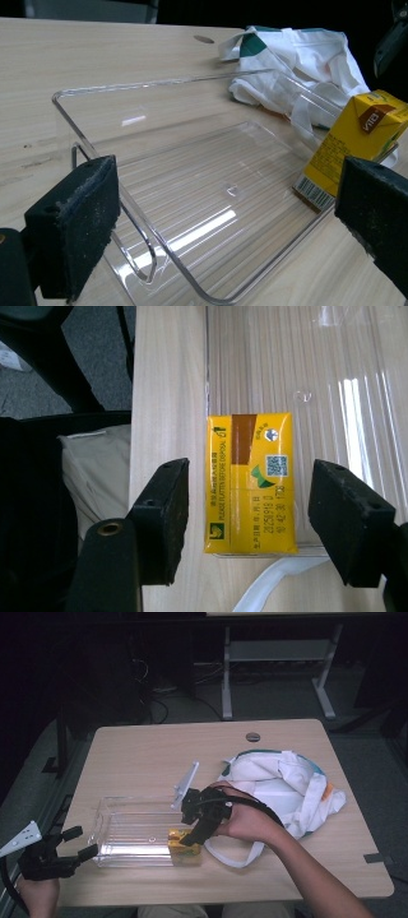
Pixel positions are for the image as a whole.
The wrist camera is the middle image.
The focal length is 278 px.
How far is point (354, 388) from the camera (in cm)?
25.2
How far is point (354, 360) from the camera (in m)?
0.259
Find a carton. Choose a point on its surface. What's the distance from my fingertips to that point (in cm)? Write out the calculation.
Where the fingertips would meet: pixel (244, 474), depth ≈ 11.2 cm
Carton: pixel (249, 481), depth ≈ 12.2 cm
Ahead = object depth − fingertip depth = 12.2 − 11.2 = 1.0 cm
Right of the fingertips ≈ 0.3 cm
Down from the fingertips ≈ 0.3 cm
Total distance = √(ahead² + right² + down²) = √(1.0² + 0.3² + 0.3²) = 1.1 cm
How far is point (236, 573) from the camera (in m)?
0.220
